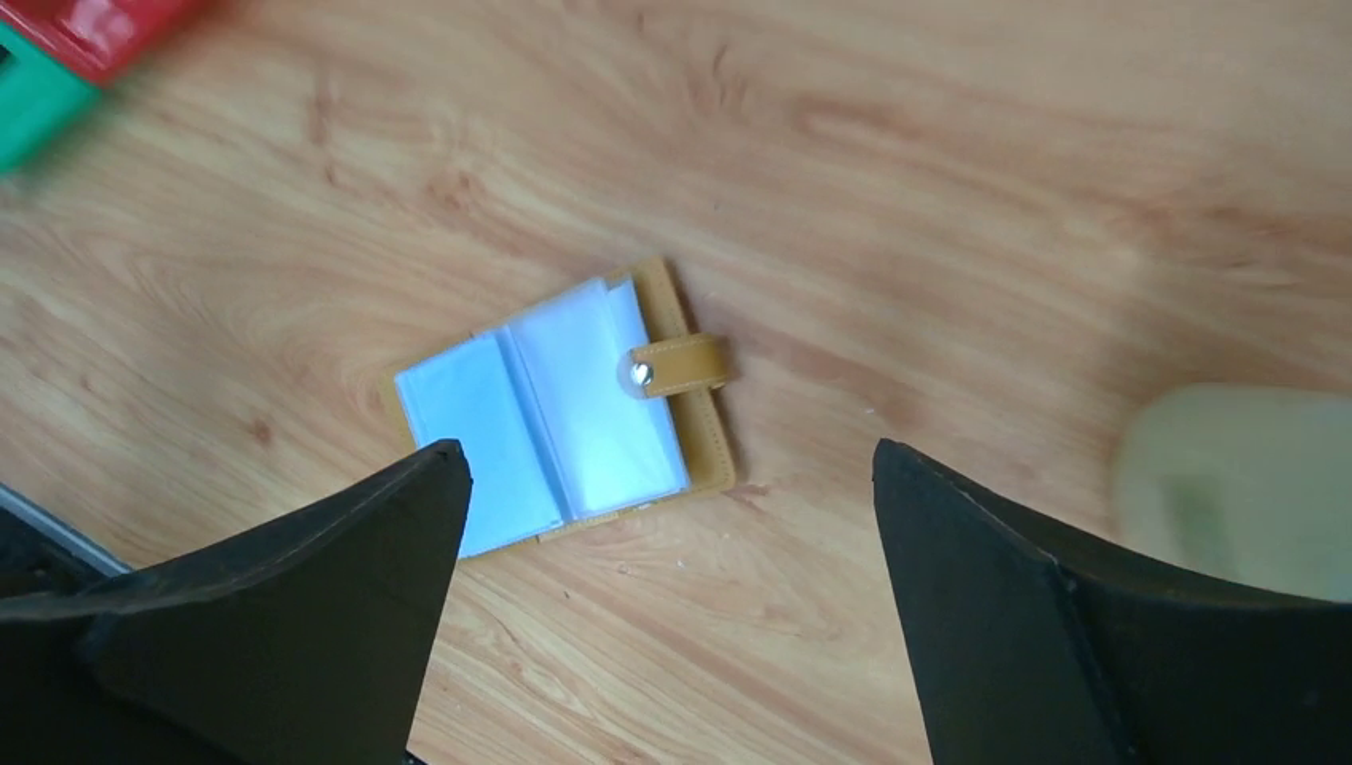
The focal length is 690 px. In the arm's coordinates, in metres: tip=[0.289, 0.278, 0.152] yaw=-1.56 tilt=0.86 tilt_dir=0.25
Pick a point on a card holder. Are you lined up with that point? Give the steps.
Card holder: pixel (569, 394)
Where the gripper would land if lowered straight down: (752, 404)
Offset right in the image ≈ -0.077 m
Offset up in the image ≈ 0.005 m
Image right, in the arm's axes = (cos(yaw), sin(yaw)) = (cos(-1.56), sin(-1.56)) = (0.011, -1.000)
Image up, in the arm's axes = (-sin(yaw), cos(yaw)) = (1.000, 0.011)
Move = offset right · image right + offset up · image up = -0.077 · (0.011, -1.000) + 0.005 · (1.000, 0.011) = (0.004, 0.077) m
Target = tip + move = (0.289, 0.278) + (0.004, 0.077) = (0.293, 0.355) m
Distance to move = √(0.004² + 0.077²) = 0.077 m
Lined up (within 0.02 m)? 0.077 ≥ 0.02, so no
